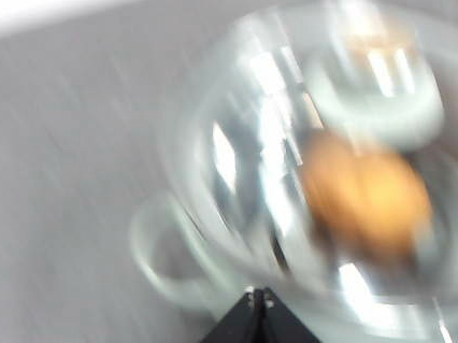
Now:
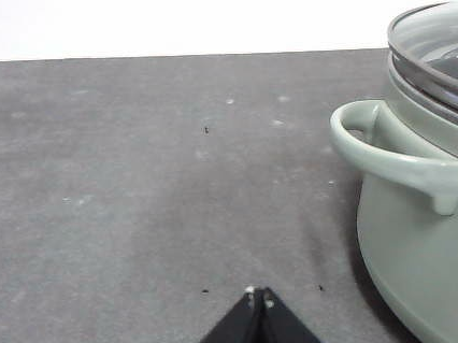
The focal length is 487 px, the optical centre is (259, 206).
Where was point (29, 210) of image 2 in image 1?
out of view
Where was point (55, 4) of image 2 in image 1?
out of view
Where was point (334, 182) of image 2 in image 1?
hidden
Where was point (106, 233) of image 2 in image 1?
out of view
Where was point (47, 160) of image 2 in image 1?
out of view
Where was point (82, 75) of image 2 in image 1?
out of view
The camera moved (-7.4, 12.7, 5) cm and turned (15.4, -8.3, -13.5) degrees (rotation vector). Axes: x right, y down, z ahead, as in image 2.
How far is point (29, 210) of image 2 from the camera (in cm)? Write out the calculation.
Same point in image 1: out of view, so can't triangulate
Estimated depth ≈ 37.4 cm
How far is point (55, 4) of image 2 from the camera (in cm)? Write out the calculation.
Same point in image 1: out of view, so can't triangulate
Estimated depth ≈ 67.1 cm
